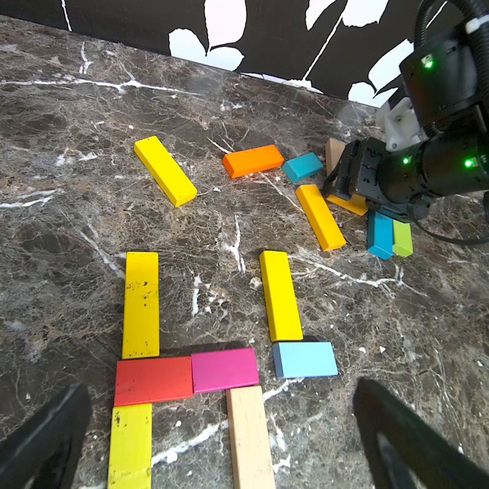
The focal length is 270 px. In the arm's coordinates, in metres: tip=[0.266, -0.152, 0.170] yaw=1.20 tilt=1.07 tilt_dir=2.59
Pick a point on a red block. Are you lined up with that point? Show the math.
Red block: pixel (150, 379)
Spot straight below the gripper: (158, 411)
Offset right in the image ≈ -0.011 m
Offset up in the image ≈ 0.020 m
Image right, in the arm's axes = (cos(yaw), sin(yaw)) = (cos(1.20), sin(1.20)) = (0.362, 0.932)
Image up, in the arm's axes = (-sin(yaw), cos(yaw)) = (-0.932, 0.362)
Move = offset right × image right + offset up × image up = -0.011 × (0.362, 0.932) + 0.020 × (-0.932, 0.362) = (-0.023, -0.003) m
Target = tip + move = (0.266, -0.152) + (-0.023, -0.003) = (0.243, -0.155) m
Distance to move = √((-0.023)² + (-0.003)²) = 0.023 m
Lined up (within 0.02 m)? 0.023 ≥ 0.02, so no
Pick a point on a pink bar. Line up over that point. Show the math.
Pink bar: pixel (223, 371)
Spot straight below the gripper: (158, 411)
Offset right in the image ≈ 0.050 m
Offset up in the image ≈ 0.028 m
Image right, in the arm's axes = (cos(yaw), sin(yaw)) = (cos(1.20), sin(1.20)) = (0.362, 0.932)
Image up, in the arm's axes = (-sin(yaw), cos(yaw)) = (-0.932, 0.362)
Move = offset right × image right + offset up × image up = 0.050 × (0.362, 0.932) + 0.028 × (-0.932, 0.362) = (-0.008, 0.057) m
Target = tip + move = (0.266, -0.152) + (-0.008, 0.057) = (0.258, -0.095) m
Distance to move = √((-0.008)² + 0.057²) = 0.058 m
Lined up before moving (within 0.02 m)? 0.058 ≥ 0.02, so no
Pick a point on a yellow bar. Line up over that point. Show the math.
Yellow bar: pixel (153, 153)
Spot straight below the gripper: (158, 411)
Offset right in the image ≈ -0.037 m
Offset up in the image ≈ 0.246 m
Image right, in the arm's axes = (cos(yaw), sin(yaw)) = (cos(1.20), sin(1.20)) = (0.362, 0.932)
Image up, in the arm's axes = (-sin(yaw), cos(yaw)) = (-0.932, 0.362)
Move = offset right × image right + offset up × image up = -0.037 × (0.362, 0.932) + 0.246 × (-0.932, 0.362) = (-0.243, 0.055) m
Target = tip + move = (0.266, -0.152) + (-0.243, 0.055) = (0.023, -0.097) m
Distance to move = √((-0.243)² + 0.055²) = 0.249 m
Lined up before moving (within 0.02 m)? 0.249 ≥ 0.02, so no
